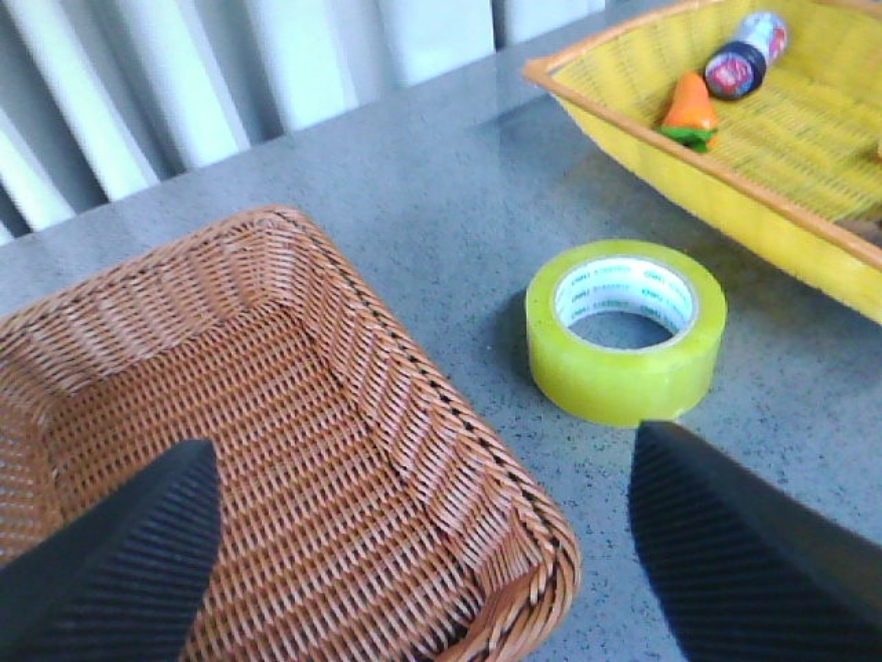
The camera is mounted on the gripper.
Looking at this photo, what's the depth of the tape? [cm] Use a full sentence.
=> Measured from the camera, the tape is 36.7 cm away.
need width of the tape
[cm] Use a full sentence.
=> Measured across, the tape comes to 10.2 cm.
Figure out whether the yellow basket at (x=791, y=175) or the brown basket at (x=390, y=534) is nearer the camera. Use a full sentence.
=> In the comparison between the brown basket at (x=390, y=534) and the yellow basket at (x=791, y=175), the closer to the camera is the brown basket.
